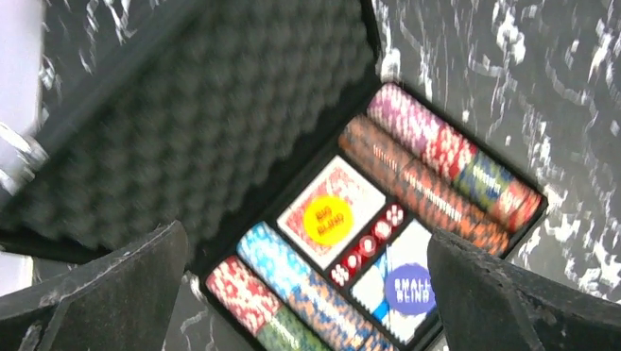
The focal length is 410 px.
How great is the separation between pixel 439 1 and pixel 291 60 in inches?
9.19

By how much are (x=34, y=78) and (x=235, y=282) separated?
0.39 meters

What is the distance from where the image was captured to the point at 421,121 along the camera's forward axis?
38.4cm

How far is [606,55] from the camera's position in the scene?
419 mm

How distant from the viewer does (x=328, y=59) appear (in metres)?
0.36

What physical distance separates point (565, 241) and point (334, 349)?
0.24 m

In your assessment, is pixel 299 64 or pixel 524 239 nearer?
pixel 299 64

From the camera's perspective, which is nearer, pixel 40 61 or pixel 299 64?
pixel 299 64

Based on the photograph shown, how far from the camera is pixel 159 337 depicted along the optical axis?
0.12m

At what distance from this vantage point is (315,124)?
1.314 ft

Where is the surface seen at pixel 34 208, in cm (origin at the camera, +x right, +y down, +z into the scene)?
(-16.2, 1.9, 23.7)

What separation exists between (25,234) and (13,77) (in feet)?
1.23

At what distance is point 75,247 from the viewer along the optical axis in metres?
0.28

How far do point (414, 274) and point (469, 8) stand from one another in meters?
0.30

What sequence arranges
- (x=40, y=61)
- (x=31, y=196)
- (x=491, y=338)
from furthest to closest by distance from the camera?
(x=40, y=61) > (x=31, y=196) > (x=491, y=338)

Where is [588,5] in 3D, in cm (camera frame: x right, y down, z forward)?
(29.5, -18.1, 43.3)

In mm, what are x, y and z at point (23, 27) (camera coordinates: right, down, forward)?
(-382, -196, 540)

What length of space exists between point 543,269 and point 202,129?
0.34 m

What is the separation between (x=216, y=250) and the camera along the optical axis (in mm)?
392

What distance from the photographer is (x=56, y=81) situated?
51.3 centimetres

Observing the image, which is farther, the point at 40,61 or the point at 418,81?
the point at 40,61

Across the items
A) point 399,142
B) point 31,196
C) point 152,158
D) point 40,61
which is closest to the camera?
point 31,196

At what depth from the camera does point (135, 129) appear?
0.842ft
